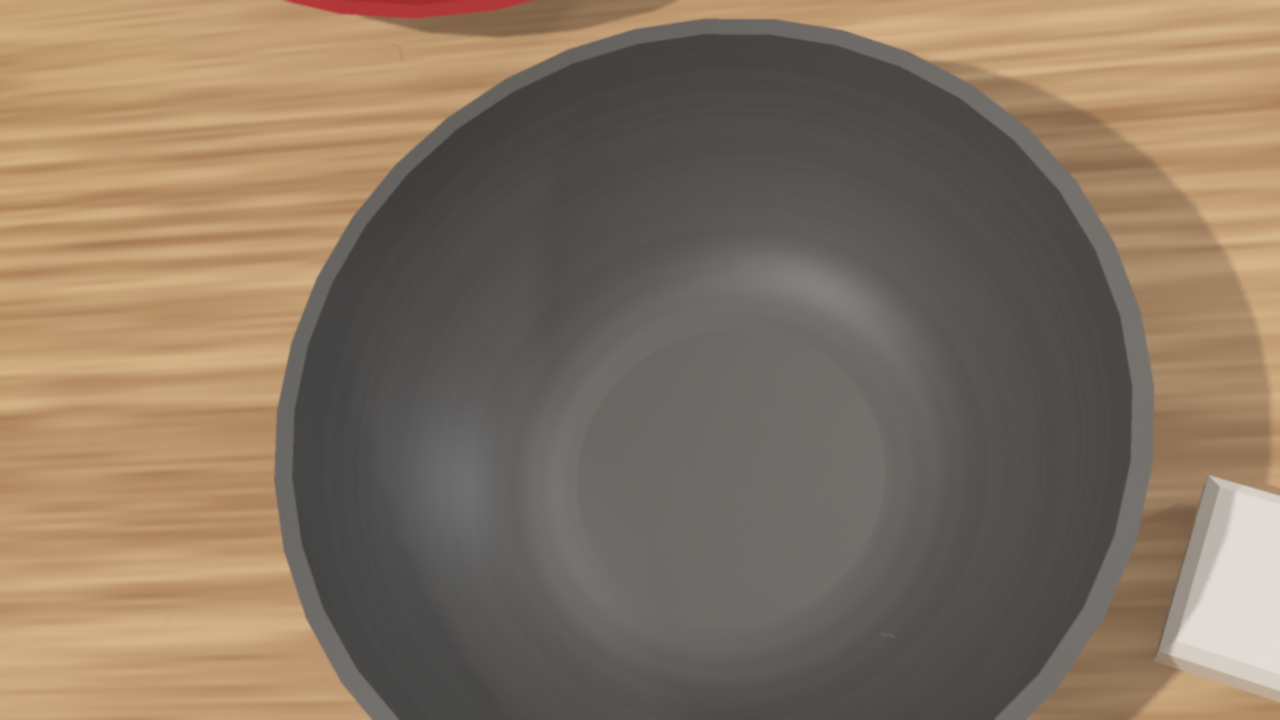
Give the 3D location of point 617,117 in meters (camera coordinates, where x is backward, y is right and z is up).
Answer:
(-0.281, -0.004, 0.042)

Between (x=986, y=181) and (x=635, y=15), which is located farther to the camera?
(x=635, y=15)

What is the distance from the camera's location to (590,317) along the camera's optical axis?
294 mm

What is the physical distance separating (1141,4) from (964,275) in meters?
0.073

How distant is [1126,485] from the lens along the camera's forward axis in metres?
0.229

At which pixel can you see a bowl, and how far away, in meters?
(716, 397), 0.287 meters

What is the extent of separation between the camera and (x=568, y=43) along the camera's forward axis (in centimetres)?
32.5

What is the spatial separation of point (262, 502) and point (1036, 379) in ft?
0.467

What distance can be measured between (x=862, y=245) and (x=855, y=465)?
0.039 meters

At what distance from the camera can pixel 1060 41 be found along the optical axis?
0.304 metres

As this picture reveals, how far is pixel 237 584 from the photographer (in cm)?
29.6

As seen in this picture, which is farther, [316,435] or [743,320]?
[743,320]

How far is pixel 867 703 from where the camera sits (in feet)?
0.830

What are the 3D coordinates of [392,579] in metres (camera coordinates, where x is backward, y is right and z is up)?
(-0.264, -0.040, -0.036)

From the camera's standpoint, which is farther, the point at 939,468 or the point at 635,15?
the point at 635,15

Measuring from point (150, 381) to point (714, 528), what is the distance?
0.384 feet

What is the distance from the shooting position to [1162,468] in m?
0.271

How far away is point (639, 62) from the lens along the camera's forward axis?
0.899 ft
